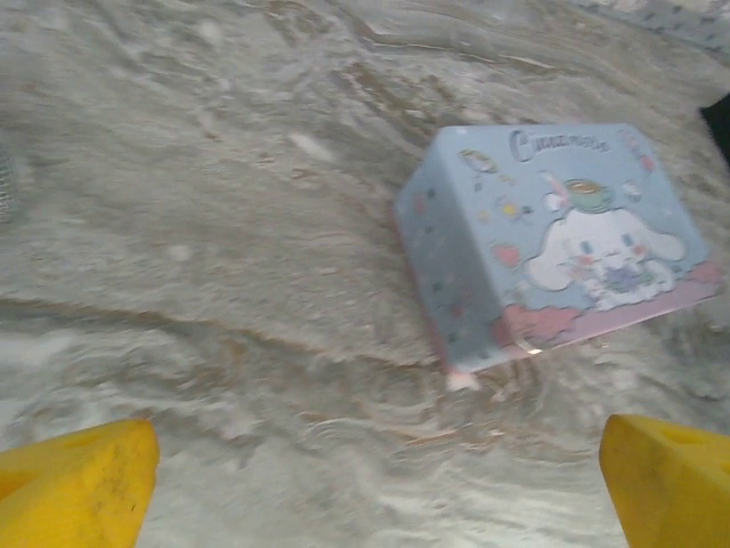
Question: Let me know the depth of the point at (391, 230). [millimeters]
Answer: The point at (391, 230) sits about 298mm away.

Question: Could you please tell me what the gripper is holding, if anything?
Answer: The gripper isn't holding anything.

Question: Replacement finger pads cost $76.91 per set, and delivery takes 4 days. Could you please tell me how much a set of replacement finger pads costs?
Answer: A set of replacement finger pads costs $76.91.

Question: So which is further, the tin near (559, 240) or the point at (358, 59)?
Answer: The more distant is the point at (358, 59).

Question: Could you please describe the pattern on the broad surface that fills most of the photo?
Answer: It has wavy, marble-like veins in grey, white and brown.

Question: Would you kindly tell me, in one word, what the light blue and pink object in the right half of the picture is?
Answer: Box

